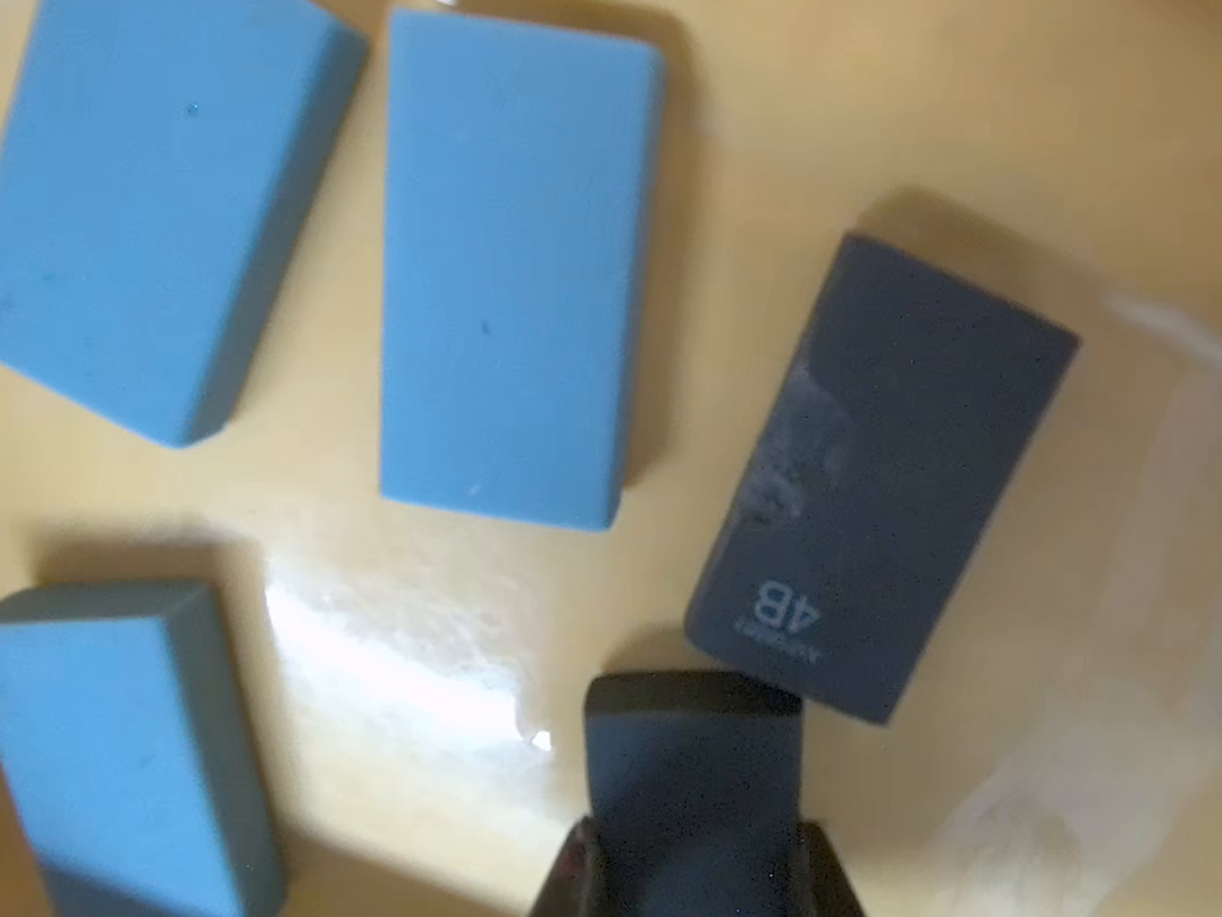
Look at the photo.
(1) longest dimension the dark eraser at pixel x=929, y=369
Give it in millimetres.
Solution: 42 mm
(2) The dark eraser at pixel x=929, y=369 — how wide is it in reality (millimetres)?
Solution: 24 mm
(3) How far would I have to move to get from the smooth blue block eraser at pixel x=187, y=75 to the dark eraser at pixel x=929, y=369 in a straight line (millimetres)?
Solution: 71 mm
